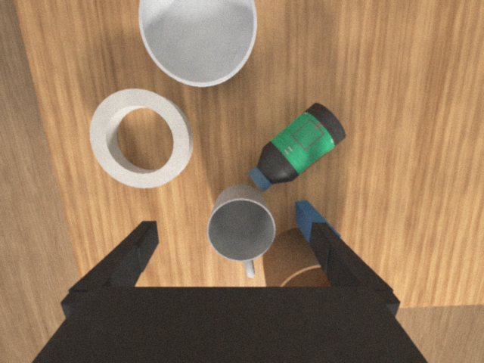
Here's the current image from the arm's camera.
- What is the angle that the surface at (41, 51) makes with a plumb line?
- 90 deg
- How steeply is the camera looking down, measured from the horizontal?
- 76 deg
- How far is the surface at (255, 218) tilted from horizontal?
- 1 deg
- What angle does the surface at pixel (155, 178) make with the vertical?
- 90 deg
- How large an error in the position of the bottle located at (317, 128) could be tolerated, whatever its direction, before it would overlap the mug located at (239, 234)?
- 7 mm
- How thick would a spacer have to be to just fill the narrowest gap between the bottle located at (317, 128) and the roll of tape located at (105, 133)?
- 72 mm
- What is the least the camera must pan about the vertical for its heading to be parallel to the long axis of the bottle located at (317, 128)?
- 54 deg
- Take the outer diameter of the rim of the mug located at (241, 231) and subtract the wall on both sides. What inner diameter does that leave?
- 69 mm
